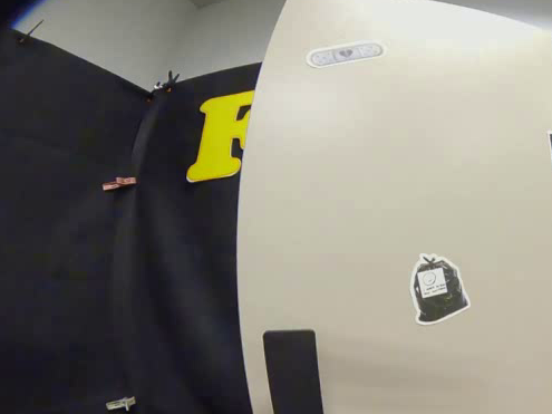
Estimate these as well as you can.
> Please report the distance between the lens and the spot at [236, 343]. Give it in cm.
86.7 centimeters
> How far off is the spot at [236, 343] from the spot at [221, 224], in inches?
13.4 inches
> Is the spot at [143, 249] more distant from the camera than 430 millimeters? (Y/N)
Y
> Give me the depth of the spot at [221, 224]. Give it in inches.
38.1 inches
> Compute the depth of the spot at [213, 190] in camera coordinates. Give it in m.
1.006 meters
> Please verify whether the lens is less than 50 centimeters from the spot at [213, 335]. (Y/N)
N
